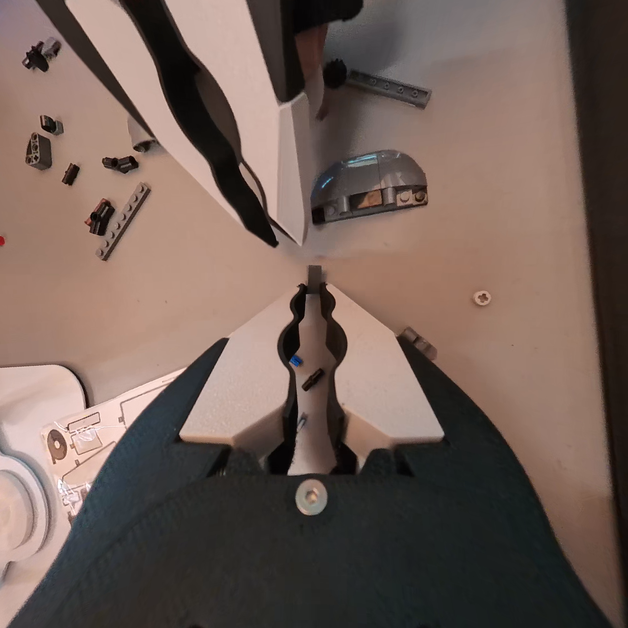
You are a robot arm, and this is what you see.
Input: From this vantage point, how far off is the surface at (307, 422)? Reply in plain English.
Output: Measured from the camera, the surface at (307, 422) is 6.4 inches away.
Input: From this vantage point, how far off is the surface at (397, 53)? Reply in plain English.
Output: Measured from the camera, the surface at (397, 53) is 5.8 inches away.
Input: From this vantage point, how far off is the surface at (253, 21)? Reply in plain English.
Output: Measured from the camera, the surface at (253, 21) is 2.6 inches away.
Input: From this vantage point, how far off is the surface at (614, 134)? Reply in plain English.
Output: Measured from the camera, the surface at (614, 134) is 4.5 inches away.
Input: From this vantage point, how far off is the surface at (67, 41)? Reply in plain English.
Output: Measured from the camera, the surface at (67, 41) is 3.6 inches away.
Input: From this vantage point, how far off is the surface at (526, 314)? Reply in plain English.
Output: Measured from the camera, the surface at (526, 314) is 5.3 inches away.
